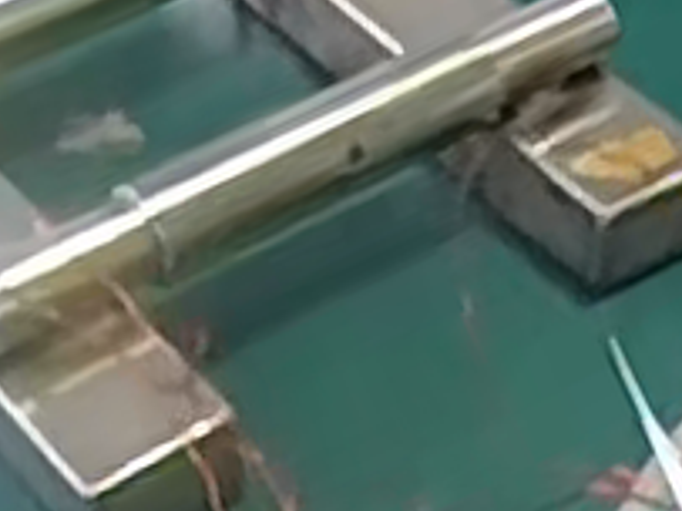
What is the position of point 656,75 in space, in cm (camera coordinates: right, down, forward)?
(8.8, -5.0, 59.6)

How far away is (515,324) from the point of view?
1.623ft

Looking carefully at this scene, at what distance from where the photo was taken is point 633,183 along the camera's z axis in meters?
0.488

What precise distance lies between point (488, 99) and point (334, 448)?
91 millimetres

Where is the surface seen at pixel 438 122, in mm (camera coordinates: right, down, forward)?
(22, -31, 490)

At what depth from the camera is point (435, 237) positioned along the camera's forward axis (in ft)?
1.702

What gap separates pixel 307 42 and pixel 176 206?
12.3cm

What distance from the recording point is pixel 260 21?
1.909ft

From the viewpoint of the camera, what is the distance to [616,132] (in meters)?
0.502

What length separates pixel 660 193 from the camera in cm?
49.0

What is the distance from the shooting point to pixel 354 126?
47.9 centimetres

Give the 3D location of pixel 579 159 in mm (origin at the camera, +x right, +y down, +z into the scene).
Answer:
(56, -22, 497)

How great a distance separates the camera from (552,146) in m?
0.500

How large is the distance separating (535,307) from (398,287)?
34 mm

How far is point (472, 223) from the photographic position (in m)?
0.519

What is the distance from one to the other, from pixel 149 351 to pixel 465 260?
0.304ft
